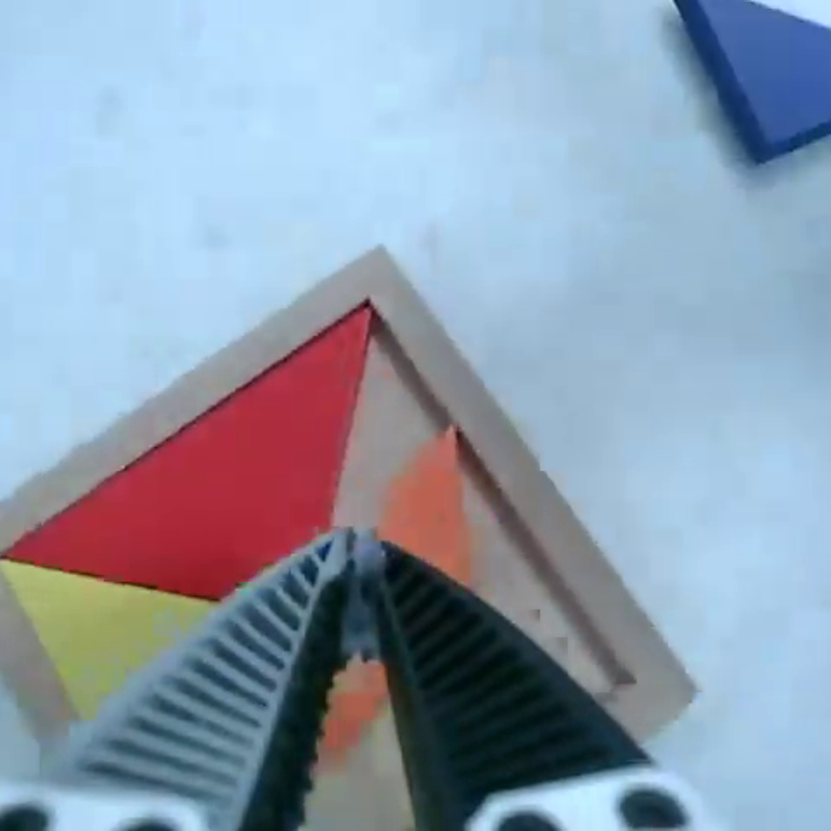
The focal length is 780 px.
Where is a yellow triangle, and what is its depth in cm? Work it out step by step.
Position in the image: (99, 627)
Endpoints: (79, 713), (106, 582)
Size in pixels = √((106 − 79)² + (713 − 582)²) = 134 px
Physical size ≈ 2.8 cm
Depth = focal length × physical size / size in pixels = 780 × 2.8 / 134 = 16.3 cm
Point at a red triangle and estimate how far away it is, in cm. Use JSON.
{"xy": [238, 489], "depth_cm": 17.1}
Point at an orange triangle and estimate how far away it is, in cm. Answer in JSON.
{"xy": [423, 520], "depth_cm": 17.4}
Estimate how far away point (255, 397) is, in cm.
17.4
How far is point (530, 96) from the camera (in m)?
0.190
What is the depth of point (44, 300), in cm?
18.8
